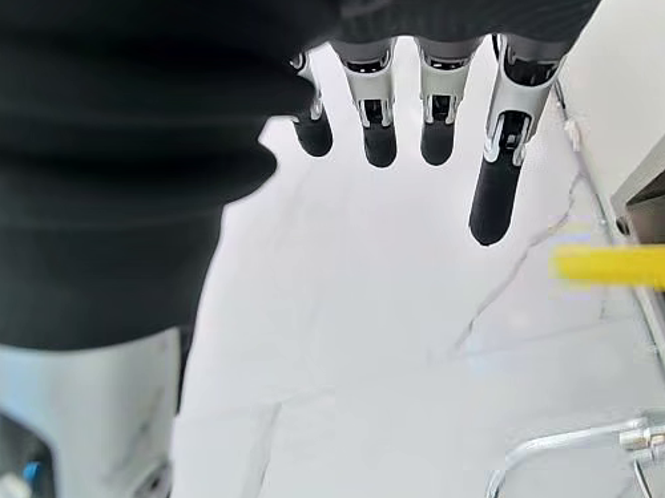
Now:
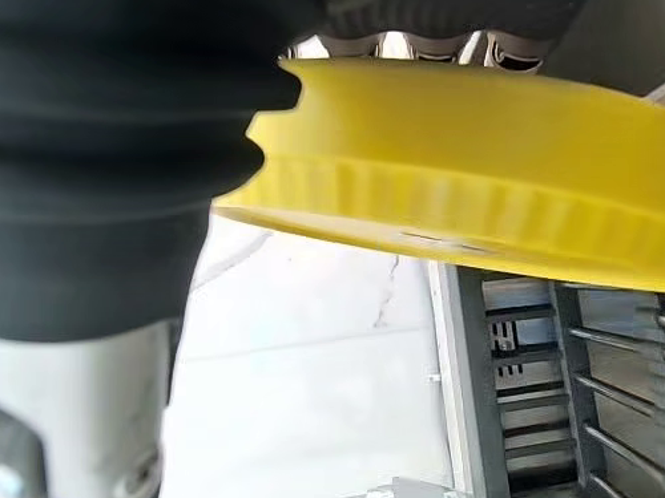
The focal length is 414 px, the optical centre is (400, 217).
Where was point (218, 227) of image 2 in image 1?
[468, 267]
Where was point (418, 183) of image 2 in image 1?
[629, 276]
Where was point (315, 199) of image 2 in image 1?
[598, 282]
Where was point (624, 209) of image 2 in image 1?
out of view
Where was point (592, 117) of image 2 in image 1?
out of view
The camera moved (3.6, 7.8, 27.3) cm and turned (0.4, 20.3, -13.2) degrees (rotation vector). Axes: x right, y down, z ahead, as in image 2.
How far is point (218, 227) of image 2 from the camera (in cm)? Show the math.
Match in image 1: (468, 267)
Lens distortion: small
Corrected for the turn = (468, 267) rotated by (-0.4, -20.3, 13.2) degrees = (307, 268)
Parallax in x = 307 − 218 = 89 px
Pixels from centre = 307 − 400 = -93 px
Depth = (focal length × move right − pixels from centre × move ahead) ÷ parallax = (414 × 3.6 − (-93) × 27.3) ÷ 89 = (1490.4 − (-2538.9)) ÷ 89 = 4029.3 ÷ 89 = 45.3 cm
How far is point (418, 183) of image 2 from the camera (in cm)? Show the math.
Match in image 1: (629, 276)
Lens distortion: small
Corrected for the turn = (629, 276) rotated by (-0.4, -20.3, 13.2) degrees = (447, 302)
Parallax in y = 302 − 183 = 119 px
Pixels from centre = 302 − 217 = 85 px
Depth = (focal length × move down − pixels from centre × move ahead) ÷ parallax = (414 × 7.8 − 85 × 27.3) ÷ 119 = (3229.2 − 2320.5) ÷ 119 = 908.7 ÷ 119 = 7.6 cm
